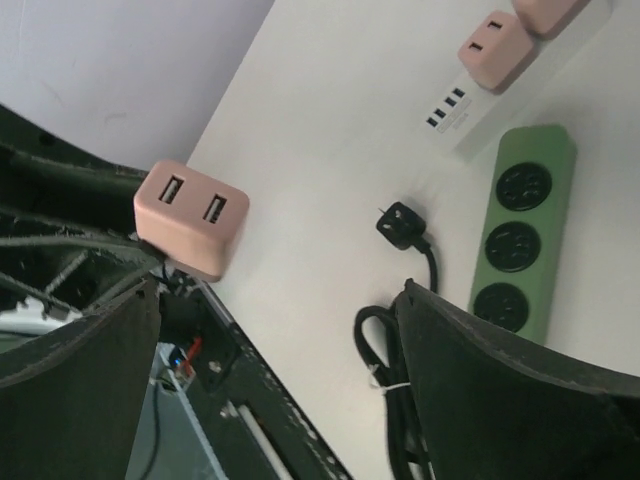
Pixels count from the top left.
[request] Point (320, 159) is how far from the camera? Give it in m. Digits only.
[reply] 0.506
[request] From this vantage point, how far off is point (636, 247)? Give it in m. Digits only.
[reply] 0.292
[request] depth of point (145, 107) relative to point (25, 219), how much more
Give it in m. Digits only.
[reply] 0.515
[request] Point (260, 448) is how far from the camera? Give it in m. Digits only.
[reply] 0.437
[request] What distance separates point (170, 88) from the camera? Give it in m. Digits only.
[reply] 0.702
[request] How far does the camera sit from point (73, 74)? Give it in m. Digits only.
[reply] 0.609
